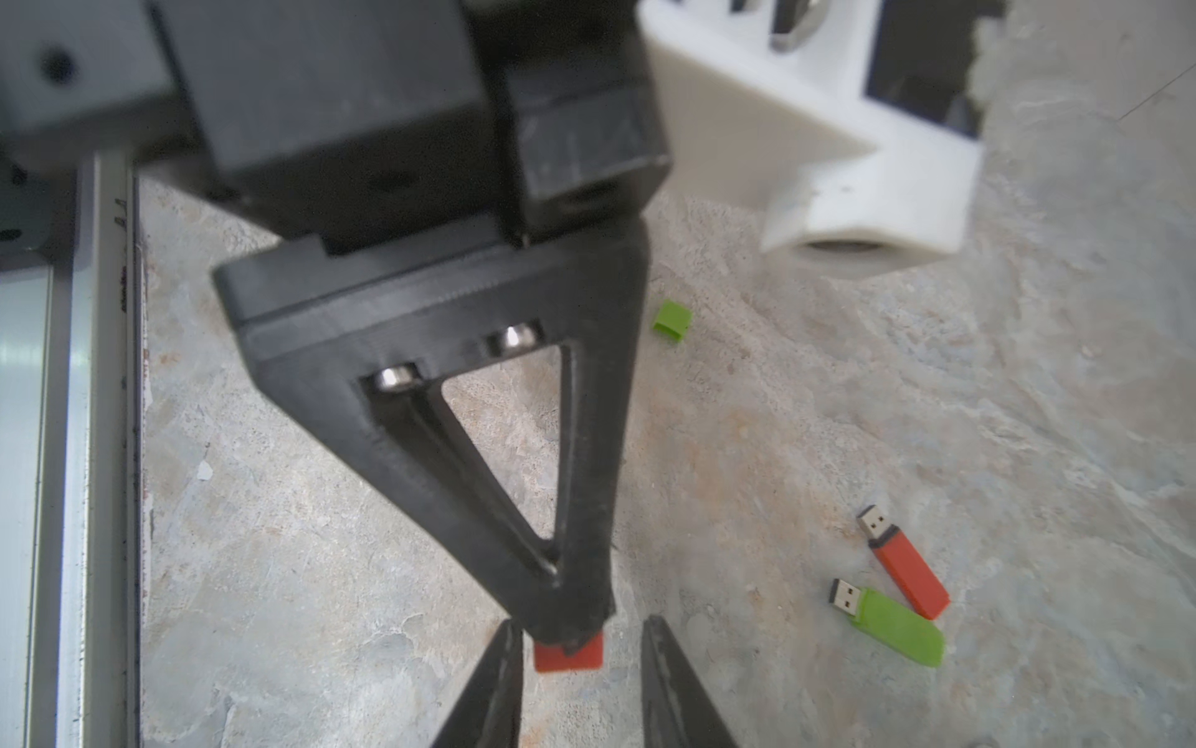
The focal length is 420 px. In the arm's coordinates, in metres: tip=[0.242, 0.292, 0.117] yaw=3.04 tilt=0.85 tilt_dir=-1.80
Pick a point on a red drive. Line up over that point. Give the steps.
Red drive: at (907, 562)
Going straight down, the gripper lands at: (583, 635)
Error right in the image ≈ 0.180 m
Error up in the image ≈ 0.019 m
Image right, in the arm's axes = (cos(yaw), sin(yaw)) = (cos(3.04), sin(3.04)) = (-0.995, 0.101)
Image up, in the arm's axes = (-sin(yaw), cos(yaw)) = (-0.101, -0.995)
Move = error right × image right + error up × image up = 0.180 × (-0.995, 0.101) + 0.019 × (-0.101, -0.995) = (-0.181, -0.001) m
New position = tip + move = (0.242, 0.292) + (-0.181, -0.001) = (0.061, 0.291) m
Length of the move = √((-0.181)² + (-0.001)²) = 0.181 m
Already lined up (within 0.02 m)? 0.181 ≥ 0.02, so no
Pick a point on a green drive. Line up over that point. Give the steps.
Green drive: at (897, 623)
Going straight down, the gripper lands at: (583, 635)
Error right in the image ≈ 0.168 m
Error up in the image ≈ -0.007 m (measured parallel to the ground, though from here the point appears above the landing spot)
Image right, in the arm's axes = (cos(yaw), sin(yaw)) = (cos(3.04), sin(3.04)) = (-0.995, 0.101)
Image up, in the arm's axes = (-sin(yaw), cos(yaw)) = (-0.101, -0.995)
Move = error right × image right + error up × image up = 0.168 × (-0.995, 0.101) + (-0.007) × (-0.101, -0.995) = (-0.166, 0.024) m
New position = tip + move = (0.242, 0.292) + (-0.166, 0.024) = (0.076, 0.316) m
Length of the move = √((-0.166)² + 0.024²) = 0.168 m
Already lined up (within 0.02 m)? 0.168 ≥ 0.02, so no
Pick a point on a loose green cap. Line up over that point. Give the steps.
Loose green cap: at (672, 320)
Going straight down, the gripper lands at: (583, 635)
Error right in the image ≈ 0.064 m
Error up in the image ≈ 0.136 m
Image right, in the arm's axes = (cos(yaw), sin(yaw)) = (cos(3.04), sin(3.04)) = (-0.995, 0.101)
Image up, in the arm's axes = (-sin(yaw), cos(yaw)) = (-0.101, -0.995)
Move = error right × image right + error up × image up = 0.064 × (-0.995, 0.101) + 0.136 × (-0.101, -0.995) = (-0.077, -0.129) m
New position = tip + move = (0.242, 0.292) + (-0.077, -0.129) = (0.165, 0.163) m
Length of the move = √((-0.077)² + (-0.129)²) = 0.150 m
Already lined up (within 0.02 m)? 0.150 ≥ 0.02, so no
